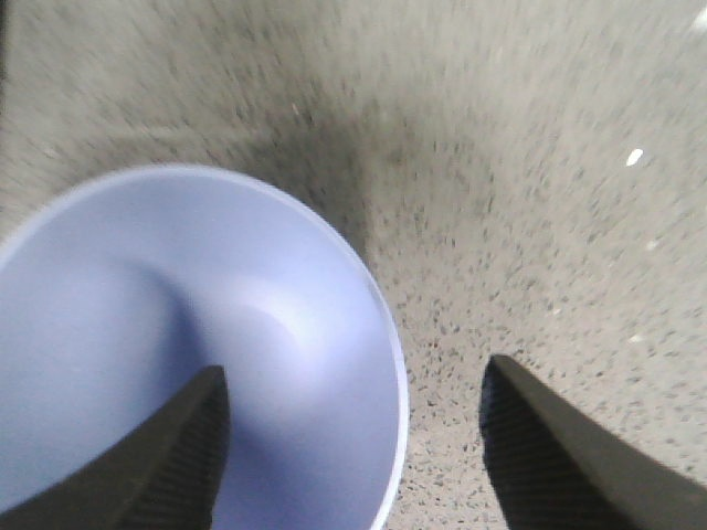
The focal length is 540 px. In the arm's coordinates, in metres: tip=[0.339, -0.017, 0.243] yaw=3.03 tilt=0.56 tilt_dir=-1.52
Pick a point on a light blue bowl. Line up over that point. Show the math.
Light blue bowl: pixel (166, 331)
Where the gripper would land: (378, 385)
Error right in the image ≈ -0.094 m
Error up in the image ≈ 0.023 m
Image right, in the arm's axes = (cos(yaw), sin(yaw)) = (cos(3.03), sin(3.03)) = (-0.994, 0.111)
Image up, in the arm's axes = (-sin(yaw), cos(yaw)) = (-0.111, -0.994)
Move = error right × image right + error up × image up = -0.094 × (-0.994, 0.111) + 0.023 × (-0.111, -0.994) = (0.091, -0.033) m
Goal = tip + move = (0.339, -0.017) + (0.091, -0.033) = (0.430, -0.050) m
Length of the move = √(0.091² + (-0.033)²) = 0.097 m
Lined up before moving (within 0.02 m)? 0.097 ≥ 0.02, so no
